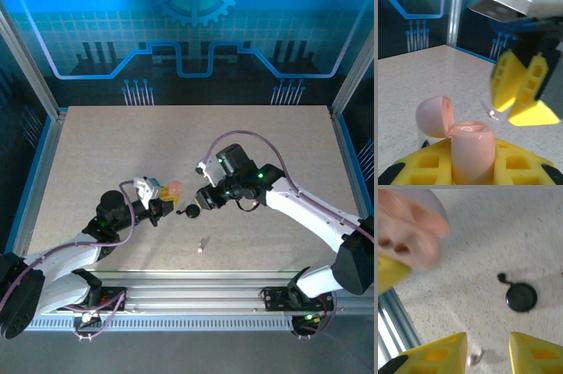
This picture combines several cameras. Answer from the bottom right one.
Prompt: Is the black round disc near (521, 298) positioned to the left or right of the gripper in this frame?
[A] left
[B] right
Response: [B]

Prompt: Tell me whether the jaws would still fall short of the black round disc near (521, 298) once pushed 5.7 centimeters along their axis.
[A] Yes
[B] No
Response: [A]

